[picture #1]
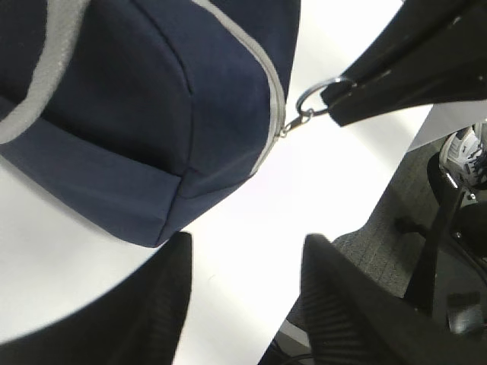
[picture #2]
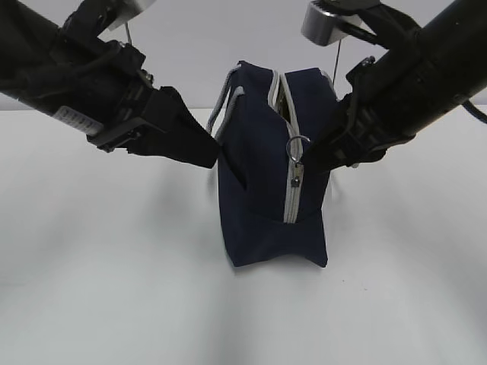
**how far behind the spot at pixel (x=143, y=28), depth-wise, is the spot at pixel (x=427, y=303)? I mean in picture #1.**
Around 341mm

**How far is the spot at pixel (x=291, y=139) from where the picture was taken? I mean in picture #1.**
Around 444mm

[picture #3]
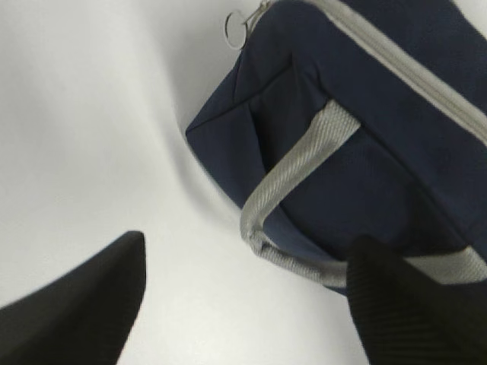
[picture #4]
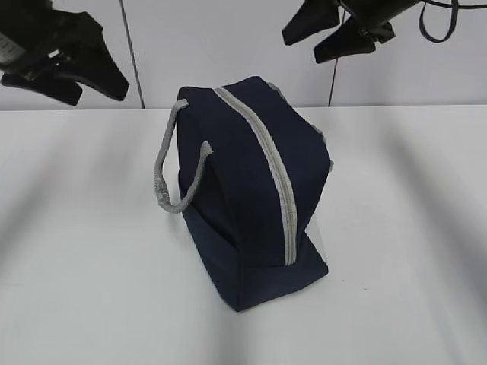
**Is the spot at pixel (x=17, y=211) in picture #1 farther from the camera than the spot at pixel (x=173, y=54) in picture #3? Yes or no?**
No

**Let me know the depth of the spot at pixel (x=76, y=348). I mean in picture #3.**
Around 73mm

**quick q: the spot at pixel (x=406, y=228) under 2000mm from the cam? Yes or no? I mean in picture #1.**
Yes

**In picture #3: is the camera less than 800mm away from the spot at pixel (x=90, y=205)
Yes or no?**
Yes

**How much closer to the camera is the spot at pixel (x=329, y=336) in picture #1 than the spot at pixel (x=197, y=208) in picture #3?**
278mm

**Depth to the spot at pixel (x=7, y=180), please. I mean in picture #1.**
Around 306mm

